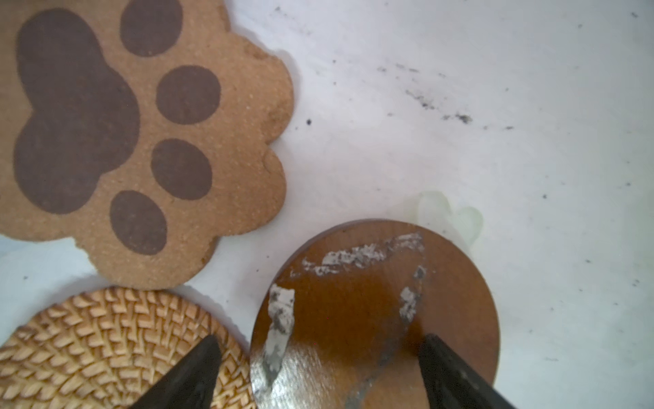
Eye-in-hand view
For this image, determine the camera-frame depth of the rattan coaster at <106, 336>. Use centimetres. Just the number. 9.3
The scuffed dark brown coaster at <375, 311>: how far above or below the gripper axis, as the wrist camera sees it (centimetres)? up by 1.4
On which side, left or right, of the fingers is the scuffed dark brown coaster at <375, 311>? right
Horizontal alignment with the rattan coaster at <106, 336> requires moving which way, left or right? left
